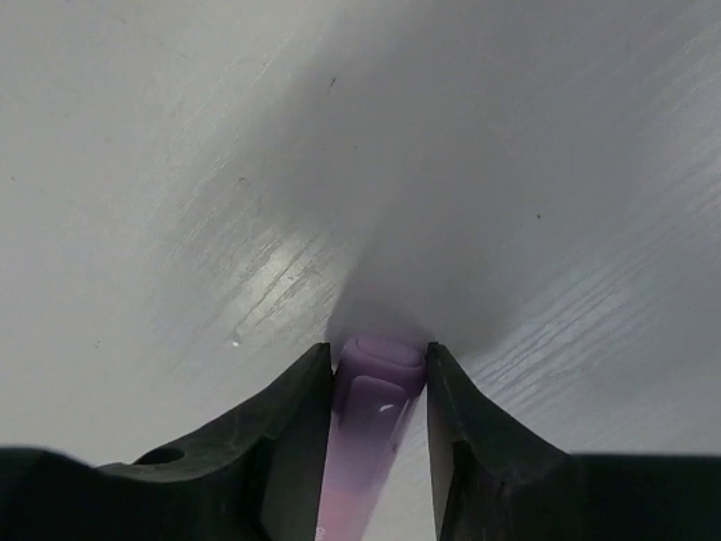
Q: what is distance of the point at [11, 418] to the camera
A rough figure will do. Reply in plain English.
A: About 18 cm.
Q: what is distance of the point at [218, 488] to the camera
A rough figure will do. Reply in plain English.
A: About 6 cm.
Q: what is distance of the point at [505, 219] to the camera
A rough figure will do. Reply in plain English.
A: About 13 cm.
